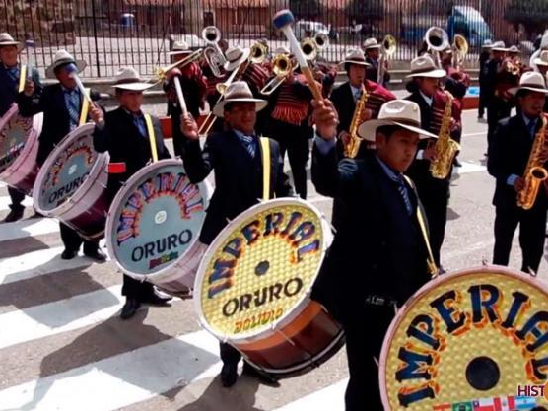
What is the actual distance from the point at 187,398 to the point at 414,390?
6.99 feet

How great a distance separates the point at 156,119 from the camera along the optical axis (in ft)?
21.0

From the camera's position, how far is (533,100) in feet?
19.1

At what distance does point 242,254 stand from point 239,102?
43.9 inches

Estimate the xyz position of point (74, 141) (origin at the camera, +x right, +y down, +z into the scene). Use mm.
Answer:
(-1957, -628, 6922)

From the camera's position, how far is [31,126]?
25.1ft

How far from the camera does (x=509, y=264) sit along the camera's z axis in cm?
754

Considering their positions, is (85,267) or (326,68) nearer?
(85,267)

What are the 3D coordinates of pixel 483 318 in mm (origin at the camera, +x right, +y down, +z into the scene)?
(963, 521, 3246)

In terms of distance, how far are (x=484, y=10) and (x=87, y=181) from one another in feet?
63.1

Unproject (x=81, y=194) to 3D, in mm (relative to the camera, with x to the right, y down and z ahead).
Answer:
(-1709, -96, 6262)

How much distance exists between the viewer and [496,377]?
3219 millimetres

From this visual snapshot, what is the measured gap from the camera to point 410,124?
11.8 ft

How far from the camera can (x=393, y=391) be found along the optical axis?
128 inches

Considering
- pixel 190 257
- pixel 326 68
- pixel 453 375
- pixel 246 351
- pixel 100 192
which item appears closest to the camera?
pixel 453 375

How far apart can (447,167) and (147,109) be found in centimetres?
922

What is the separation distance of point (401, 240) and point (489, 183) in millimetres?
8238

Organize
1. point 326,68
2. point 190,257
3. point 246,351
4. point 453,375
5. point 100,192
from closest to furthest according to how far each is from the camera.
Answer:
1. point 453,375
2. point 246,351
3. point 190,257
4. point 100,192
5. point 326,68

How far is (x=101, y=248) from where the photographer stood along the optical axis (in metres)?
7.65

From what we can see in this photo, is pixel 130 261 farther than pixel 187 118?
Yes

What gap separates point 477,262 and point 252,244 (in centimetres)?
403

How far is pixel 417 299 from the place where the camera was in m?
3.27

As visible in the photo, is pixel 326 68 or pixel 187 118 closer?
pixel 187 118
